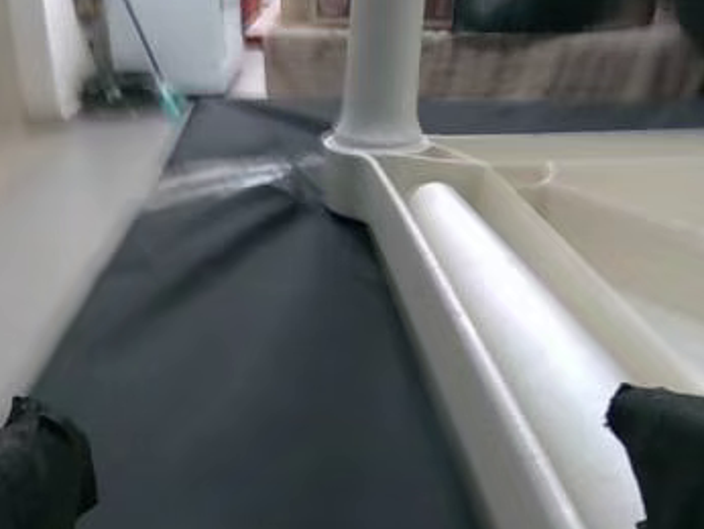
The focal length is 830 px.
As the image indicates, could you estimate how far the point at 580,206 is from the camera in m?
0.353

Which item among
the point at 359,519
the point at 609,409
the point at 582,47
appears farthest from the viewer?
the point at 582,47

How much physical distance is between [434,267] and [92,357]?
0.118 meters

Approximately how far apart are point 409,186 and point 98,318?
16.1cm

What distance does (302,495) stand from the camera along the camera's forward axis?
0.205 m

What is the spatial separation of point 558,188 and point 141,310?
0.598ft

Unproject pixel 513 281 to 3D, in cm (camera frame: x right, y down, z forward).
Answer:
(5.1, 0.6, 26.8)

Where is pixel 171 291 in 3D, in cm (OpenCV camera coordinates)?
(-6.9, 1.1, 31.3)

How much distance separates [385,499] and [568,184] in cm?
23.1

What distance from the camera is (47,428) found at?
8.9 centimetres

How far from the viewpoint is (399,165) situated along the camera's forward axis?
1.277ft

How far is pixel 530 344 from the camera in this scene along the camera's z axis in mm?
228

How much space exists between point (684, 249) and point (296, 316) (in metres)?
0.147

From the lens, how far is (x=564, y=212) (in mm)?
358

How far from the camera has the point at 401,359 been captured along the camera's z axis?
0.892 feet

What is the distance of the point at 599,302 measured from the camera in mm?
251

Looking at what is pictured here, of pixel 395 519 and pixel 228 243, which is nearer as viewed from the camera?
pixel 395 519

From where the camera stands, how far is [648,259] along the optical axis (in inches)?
12.93

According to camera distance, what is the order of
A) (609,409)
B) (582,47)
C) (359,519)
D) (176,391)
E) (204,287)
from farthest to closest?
(582,47) > (204,287) > (176,391) > (359,519) > (609,409)

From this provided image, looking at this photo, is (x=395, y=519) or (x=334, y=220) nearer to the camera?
(x=395, y=519)

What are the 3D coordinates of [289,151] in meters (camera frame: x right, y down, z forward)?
(-0.037, -0.066, 0.495)

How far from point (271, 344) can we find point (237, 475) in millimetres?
73

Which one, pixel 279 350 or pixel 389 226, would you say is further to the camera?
pixel 389 226
